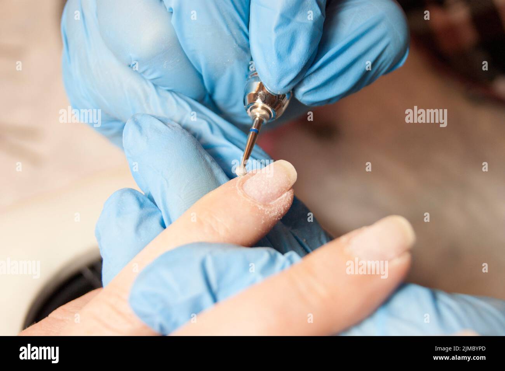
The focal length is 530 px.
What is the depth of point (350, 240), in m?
0.091
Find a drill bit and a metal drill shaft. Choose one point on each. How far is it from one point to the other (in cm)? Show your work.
Drill bit: at (259, 112), depth ≈ 12.9 cm
Metal drill shaft: at (251, 141), depth ≈ 12.3 cm
Gap in the image plane ≈ 0.8 cm
Depth gap = 12.9 − 12.3 = 0.6 cm
Straight-line distance = √(gap in the image plane² + depth gap²) = √(0.8² + 0.6²) = 1.0 cm
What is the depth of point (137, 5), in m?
0.134
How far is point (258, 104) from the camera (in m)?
0.129
